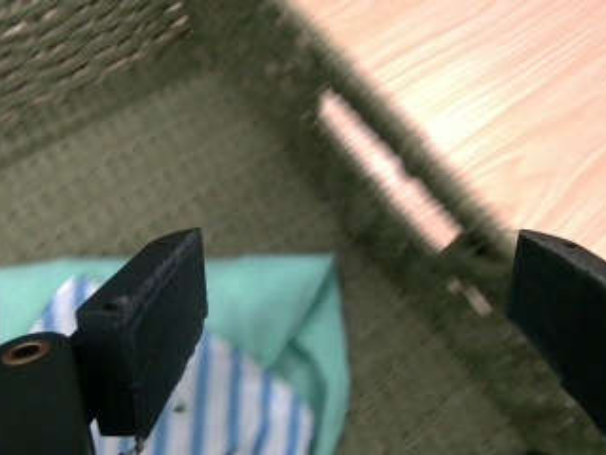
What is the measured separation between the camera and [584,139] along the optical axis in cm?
27.1

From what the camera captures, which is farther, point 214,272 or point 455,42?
point 455,42

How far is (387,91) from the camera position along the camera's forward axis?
0.926 ft

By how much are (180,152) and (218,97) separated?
0.152 ft

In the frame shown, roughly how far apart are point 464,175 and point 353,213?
0.300ft

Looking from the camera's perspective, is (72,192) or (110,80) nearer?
(72,192)

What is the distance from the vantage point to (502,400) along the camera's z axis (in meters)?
0.197

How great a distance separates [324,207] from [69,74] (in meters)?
0.184

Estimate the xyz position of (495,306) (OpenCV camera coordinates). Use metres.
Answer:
(0.070, 0.029, 0.147)

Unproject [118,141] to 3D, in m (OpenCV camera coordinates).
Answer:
(-0.115, -0.054, 0.261)

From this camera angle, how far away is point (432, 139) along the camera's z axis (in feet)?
0.882

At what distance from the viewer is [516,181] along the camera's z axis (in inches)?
10.17

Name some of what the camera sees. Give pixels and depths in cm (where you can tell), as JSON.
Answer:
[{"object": "cloth", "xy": [283, 313], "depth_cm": 19.2}, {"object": "basket wall", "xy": [375, 160]}]

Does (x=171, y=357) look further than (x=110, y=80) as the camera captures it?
No

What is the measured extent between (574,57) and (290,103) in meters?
0.239

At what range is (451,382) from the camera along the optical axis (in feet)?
0.691

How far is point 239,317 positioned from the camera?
0.599 ft

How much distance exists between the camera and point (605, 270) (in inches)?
2.82
